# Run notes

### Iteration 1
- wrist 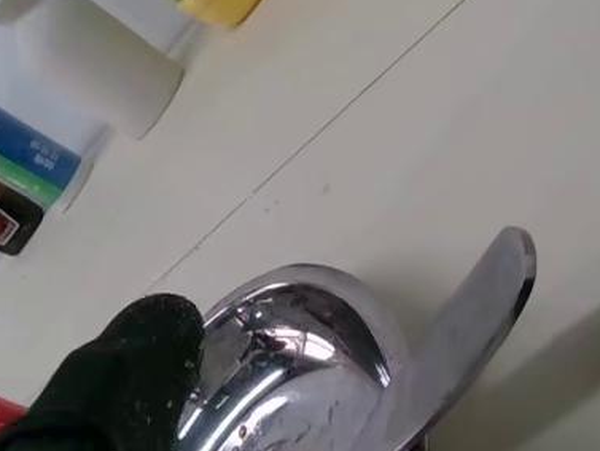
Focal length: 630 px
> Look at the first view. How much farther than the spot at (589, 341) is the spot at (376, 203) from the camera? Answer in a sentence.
Along the viewing axis, the spot at (376, 203) lies beyond the spot at (589, 341) by 0.089 m.
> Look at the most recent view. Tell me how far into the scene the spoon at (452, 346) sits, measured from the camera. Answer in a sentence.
The distance between the lens and the spoon at (452, 346) is 0.085 m.

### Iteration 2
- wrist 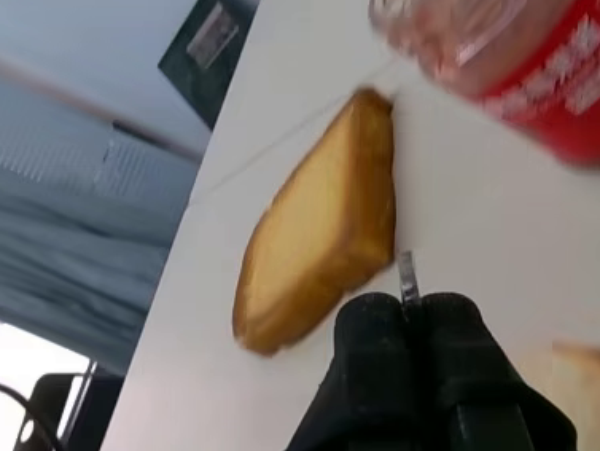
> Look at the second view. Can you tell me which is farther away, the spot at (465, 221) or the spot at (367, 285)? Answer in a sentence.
Between the spot at (465, 221) and the spot at (367, 285), the one lying at greater depth is the spot at (367, 285).
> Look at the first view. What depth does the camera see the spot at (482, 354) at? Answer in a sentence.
Measured from the camera, the spot at (482, 354) is 0.078 m away.

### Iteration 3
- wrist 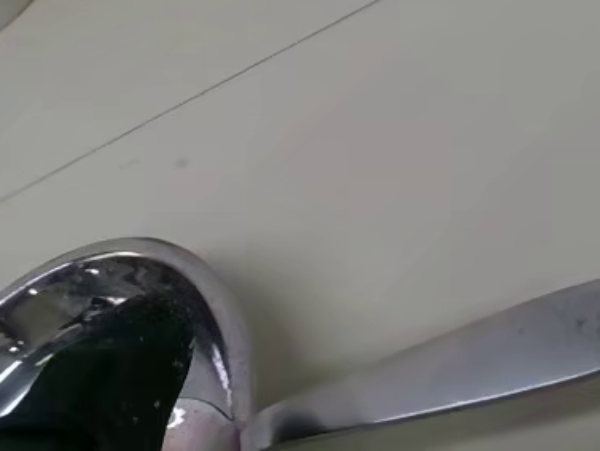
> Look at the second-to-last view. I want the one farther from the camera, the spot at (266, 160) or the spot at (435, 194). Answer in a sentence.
Comparing the spot at (266, 160) with the spot at (435, 194), the object at greater depth is the spot at (266, 160).
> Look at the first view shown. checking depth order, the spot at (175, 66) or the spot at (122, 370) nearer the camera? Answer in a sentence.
Between the spot at (175, 66) and the spot at (122, 370), the lens is nearest to the spot at (122, 370).
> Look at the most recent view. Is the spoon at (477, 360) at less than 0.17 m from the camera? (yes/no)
yes
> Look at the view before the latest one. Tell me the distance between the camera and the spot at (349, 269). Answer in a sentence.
The distance between the lens and the spot at (349, 269) is 0.275 m.
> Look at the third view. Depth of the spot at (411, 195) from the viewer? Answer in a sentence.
The spot at (411, 195) lies at roughly 0.167 m from the camera.
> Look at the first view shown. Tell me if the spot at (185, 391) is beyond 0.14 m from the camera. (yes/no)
no
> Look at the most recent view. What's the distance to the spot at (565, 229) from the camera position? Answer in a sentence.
In camera coordinates, the spot at (565, 229) has a depth of 0.136 m.
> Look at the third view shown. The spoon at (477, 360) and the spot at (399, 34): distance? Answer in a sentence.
The distance from the spoon at (477, 360) to the spot at (399, 34) is 0.152 m.
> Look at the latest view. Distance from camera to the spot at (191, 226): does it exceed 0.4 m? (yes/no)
no
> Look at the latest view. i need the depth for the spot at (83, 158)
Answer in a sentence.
From where the picture was taken, the spot at (83, 158) is about 0.295 m away.
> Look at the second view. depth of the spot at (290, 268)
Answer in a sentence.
The z-distance from the camera to the spot at (290, 268) is 0.314 m.
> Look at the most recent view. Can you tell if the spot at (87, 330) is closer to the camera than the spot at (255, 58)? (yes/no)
yes
